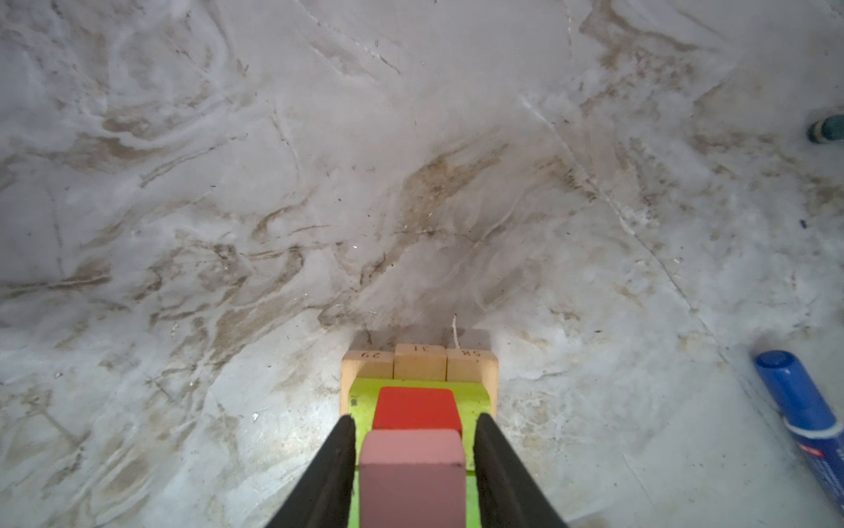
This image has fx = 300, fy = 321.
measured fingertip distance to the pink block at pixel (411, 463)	1.5cm
